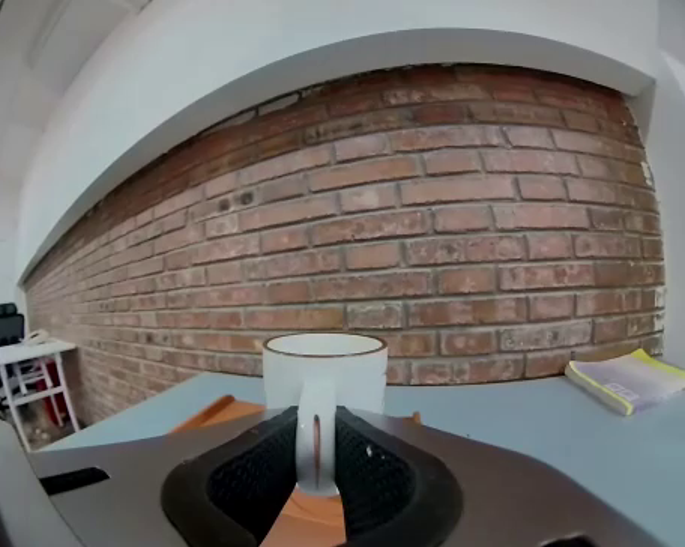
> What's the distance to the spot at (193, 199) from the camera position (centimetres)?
Around 54.3 centimetres.
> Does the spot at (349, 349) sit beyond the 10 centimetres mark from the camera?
yep
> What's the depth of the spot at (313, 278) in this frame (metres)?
It's about 0.462 metres away.
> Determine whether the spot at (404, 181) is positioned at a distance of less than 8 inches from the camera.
nope
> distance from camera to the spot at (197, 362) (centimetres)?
About 52.6 centimetres from the camera.
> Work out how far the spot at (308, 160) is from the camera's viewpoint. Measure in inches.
It's roughly 18.6 inches from the lens.
